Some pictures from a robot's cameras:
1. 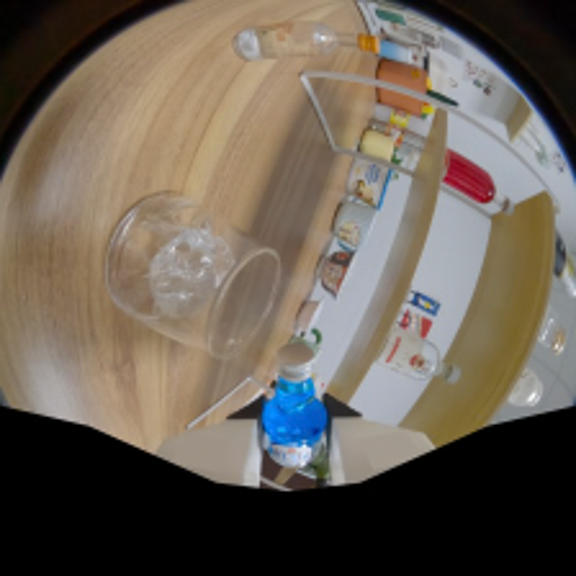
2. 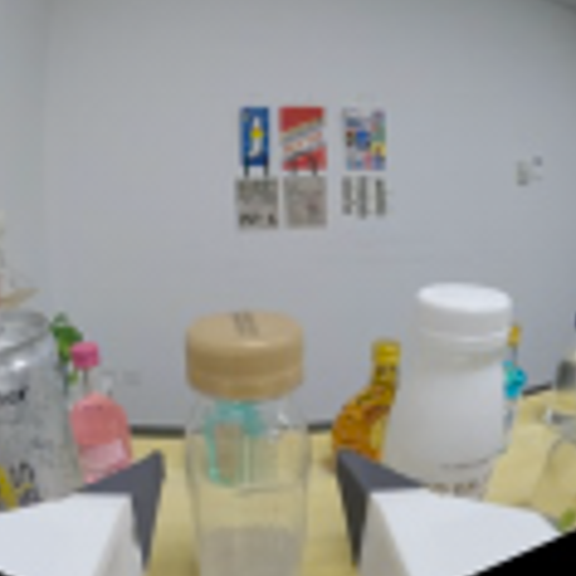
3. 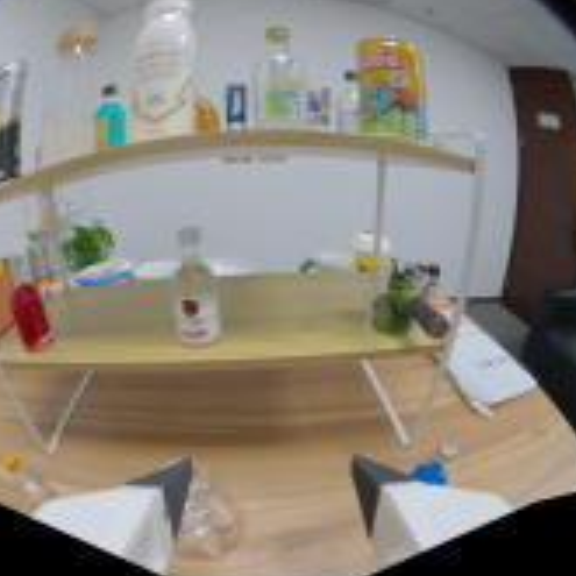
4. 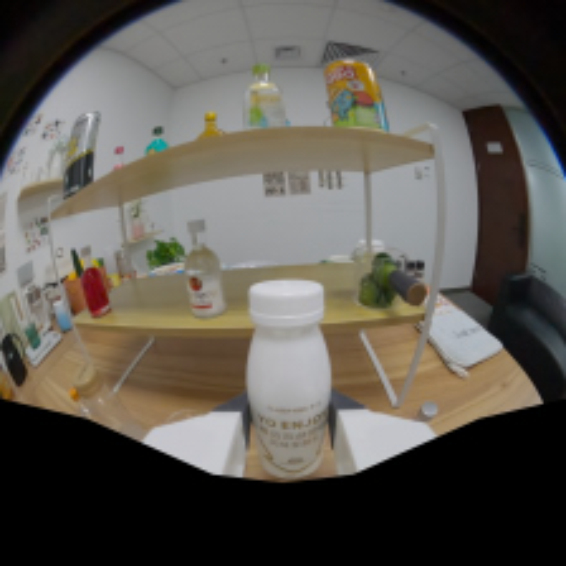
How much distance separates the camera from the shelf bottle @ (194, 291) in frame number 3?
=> ~22.8cm.
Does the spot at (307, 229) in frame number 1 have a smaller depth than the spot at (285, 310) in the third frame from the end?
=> Yes.
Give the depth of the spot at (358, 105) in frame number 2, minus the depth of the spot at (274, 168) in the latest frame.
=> 161.5cm.
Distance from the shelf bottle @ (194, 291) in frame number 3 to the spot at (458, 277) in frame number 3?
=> ~275.8cm.
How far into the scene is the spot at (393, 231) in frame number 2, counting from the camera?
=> ~204.5cm.
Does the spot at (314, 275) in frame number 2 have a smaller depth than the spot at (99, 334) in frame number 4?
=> No.
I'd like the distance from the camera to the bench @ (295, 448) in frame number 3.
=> ~33.0cm.
